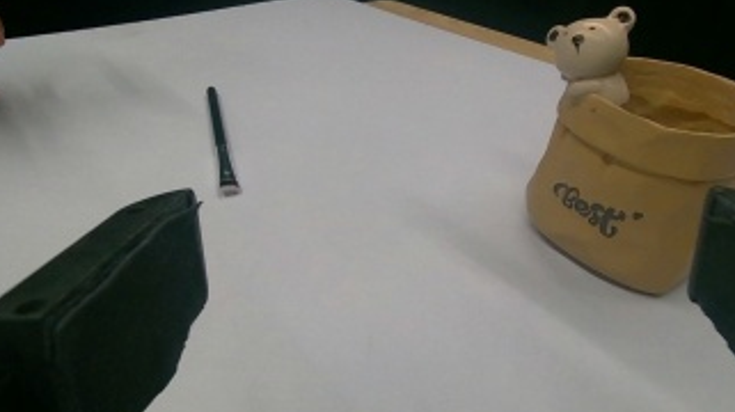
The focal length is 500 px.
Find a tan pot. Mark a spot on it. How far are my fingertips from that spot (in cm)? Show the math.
Where the fingertips would meet: pixel (439, 200), depth: about 11.2 cm
Tan pot: pixel (649, 200), depth: about 18.7 cm
Forward = object depth - fingertip depth = 18.7 - 11.2 = 7.5 cm
Right of the fingertips: about 8.5 cm
Down from the fingertips: about 0.4 cm
Total distance = sqrt(forward^2 + right^2 + down^2) = sqrt(7.5^2 + 8.5^2 + 0.4^2) = 11.3 cm
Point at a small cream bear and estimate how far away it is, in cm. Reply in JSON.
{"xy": [594, 53], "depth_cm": 18.7}
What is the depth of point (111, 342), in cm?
6.5
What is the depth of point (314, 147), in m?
0.315
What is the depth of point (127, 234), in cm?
7.3
